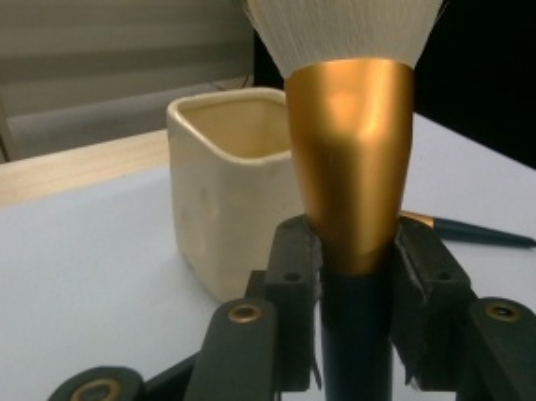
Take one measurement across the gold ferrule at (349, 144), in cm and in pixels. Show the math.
True size ≈ 3.8 cm
Endpoints: (349, 60), (349, 275)
Apparent size = 275 - 60 = 215 px
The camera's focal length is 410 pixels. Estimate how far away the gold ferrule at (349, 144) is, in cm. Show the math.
Depth = focal length * true size / apparent size = 410 * 3.8 / 215 = 7.2 cm
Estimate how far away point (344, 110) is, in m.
0.070
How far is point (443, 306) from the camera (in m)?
0.064
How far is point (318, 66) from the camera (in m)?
0.069
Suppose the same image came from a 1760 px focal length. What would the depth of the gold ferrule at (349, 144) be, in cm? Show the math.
Depth = focal length * true size / apparent size = 1760 * 3.8 / 215 = 31.1 cm
